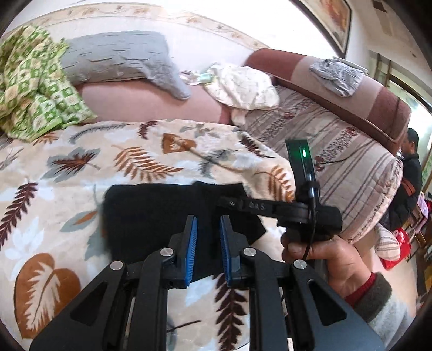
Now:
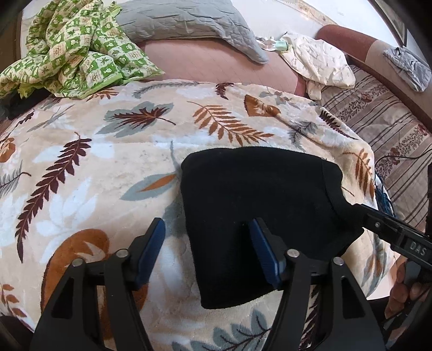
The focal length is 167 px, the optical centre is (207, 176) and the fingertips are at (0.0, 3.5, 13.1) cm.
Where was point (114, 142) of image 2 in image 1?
[54, 186]
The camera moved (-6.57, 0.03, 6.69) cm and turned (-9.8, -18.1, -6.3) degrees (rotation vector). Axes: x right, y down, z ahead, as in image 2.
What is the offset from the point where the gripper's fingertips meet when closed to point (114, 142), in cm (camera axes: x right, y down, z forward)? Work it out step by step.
In image 1: (54, 186)
Lens distortion: too large to triangulate
Estimated depth ~ 23.2 cm
Right of the camera ~ -14.7 cm
Down from the camera ~ -5.5 cm
Offset = (right, down, depth) - fingertips = (-14.7, -5.5, 23.2) - (0.0, 3.5, 13.1) = (-14.7, -9.0, 10.1) cm
If I closed now, would that point be between the fingertips? no
